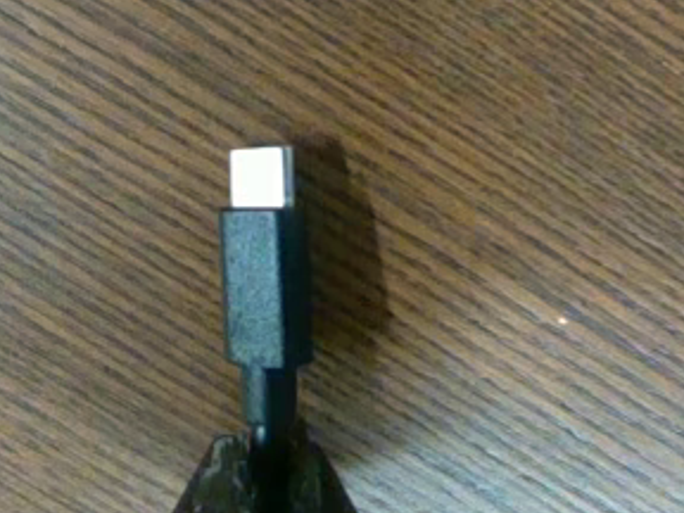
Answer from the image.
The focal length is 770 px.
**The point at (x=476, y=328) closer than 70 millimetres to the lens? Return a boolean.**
false

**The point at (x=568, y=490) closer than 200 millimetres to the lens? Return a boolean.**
true

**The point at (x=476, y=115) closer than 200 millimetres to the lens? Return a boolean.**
true

